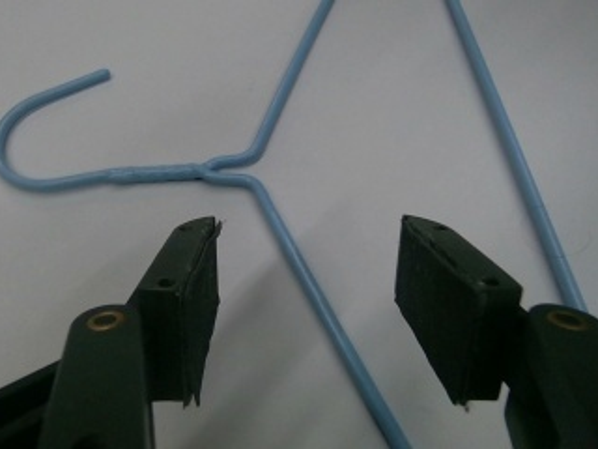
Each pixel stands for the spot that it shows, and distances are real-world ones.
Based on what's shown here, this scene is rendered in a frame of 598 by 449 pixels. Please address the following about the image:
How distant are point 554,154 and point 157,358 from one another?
0.163 m

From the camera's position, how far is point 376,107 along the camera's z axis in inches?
6.59

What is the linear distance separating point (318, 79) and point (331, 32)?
3.0cm

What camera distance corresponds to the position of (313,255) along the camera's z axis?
0.447 feet

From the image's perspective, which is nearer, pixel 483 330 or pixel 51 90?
pixel 483 330

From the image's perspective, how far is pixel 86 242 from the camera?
13.1 centimetres

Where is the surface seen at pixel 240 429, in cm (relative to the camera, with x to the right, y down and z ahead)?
(-1.6, 5.7, 11.1)

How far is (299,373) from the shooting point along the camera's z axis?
0.391 feet

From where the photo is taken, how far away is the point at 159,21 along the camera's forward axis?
0.180m

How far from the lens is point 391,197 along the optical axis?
149 mm

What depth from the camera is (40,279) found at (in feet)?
0.407

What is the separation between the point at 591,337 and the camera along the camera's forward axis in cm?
6.6

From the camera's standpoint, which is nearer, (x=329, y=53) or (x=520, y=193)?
(x=520, y=193)

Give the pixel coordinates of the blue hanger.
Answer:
[256, 189]

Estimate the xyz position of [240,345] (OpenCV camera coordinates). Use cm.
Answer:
(-1.8, 3.6, 12.1)

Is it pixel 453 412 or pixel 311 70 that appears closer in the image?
pixel 453 412

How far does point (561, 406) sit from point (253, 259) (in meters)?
0.093

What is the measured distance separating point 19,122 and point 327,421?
155mm
